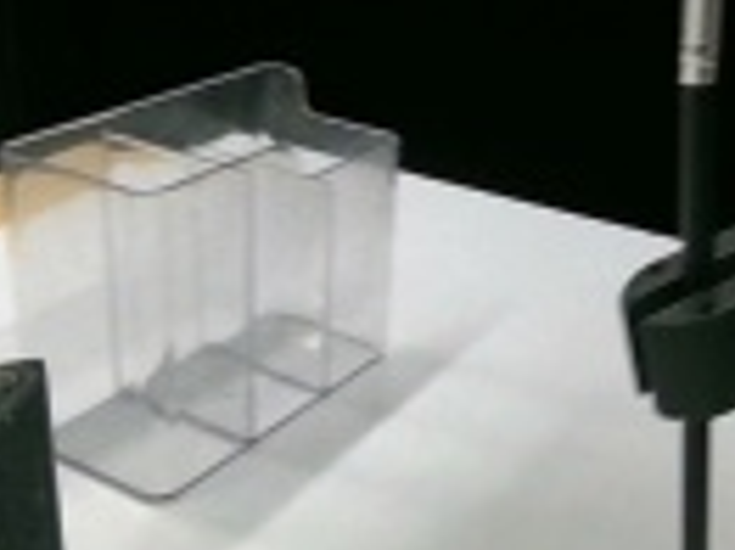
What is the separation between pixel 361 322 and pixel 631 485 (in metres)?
0.11

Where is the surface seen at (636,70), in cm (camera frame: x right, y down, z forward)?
(21.8, -16.4, 98.5)

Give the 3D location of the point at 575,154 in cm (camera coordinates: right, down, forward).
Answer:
(17.9, -10.2, 104.4)

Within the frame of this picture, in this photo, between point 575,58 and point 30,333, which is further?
point 575,58

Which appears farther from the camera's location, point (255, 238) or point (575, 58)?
point (575, 58)

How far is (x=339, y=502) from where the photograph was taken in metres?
0.38

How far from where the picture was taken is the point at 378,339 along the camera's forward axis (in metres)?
0.45

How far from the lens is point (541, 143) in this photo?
105.9cm

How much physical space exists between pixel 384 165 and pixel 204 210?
85 mm

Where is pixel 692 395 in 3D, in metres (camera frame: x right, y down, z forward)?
(0.060, 0.022, 0.221)

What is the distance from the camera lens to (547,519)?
371mm

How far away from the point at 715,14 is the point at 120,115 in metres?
0.23

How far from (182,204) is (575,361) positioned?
0.19 m

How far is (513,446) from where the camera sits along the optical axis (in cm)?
40.8

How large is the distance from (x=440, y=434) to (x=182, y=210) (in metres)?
0.13

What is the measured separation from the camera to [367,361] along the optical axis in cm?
44.7

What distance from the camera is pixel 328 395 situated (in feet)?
1.43

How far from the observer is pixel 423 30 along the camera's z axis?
3.596 feet

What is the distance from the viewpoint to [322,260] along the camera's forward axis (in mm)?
402

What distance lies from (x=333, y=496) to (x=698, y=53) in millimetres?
216
